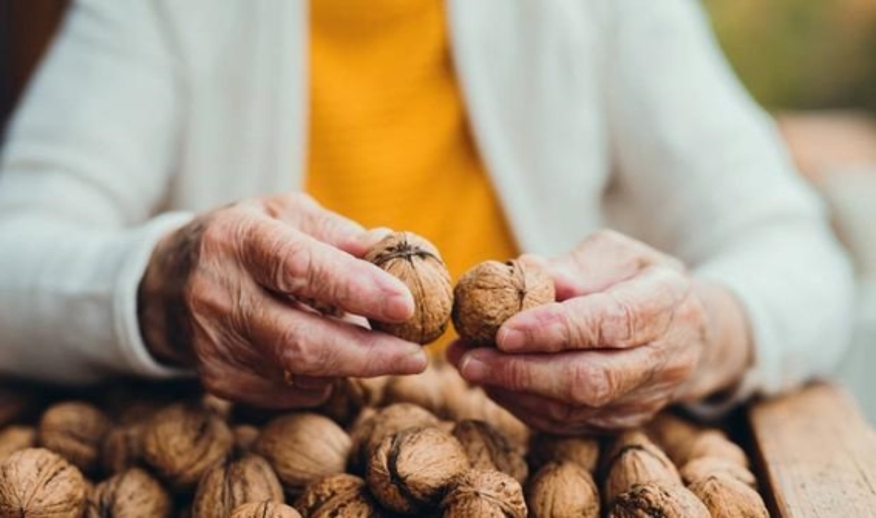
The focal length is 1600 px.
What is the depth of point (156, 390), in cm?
68.8
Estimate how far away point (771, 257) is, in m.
0.755
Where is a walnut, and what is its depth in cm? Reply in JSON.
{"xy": [419, 282], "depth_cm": 57.4}
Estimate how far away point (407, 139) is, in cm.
83.3
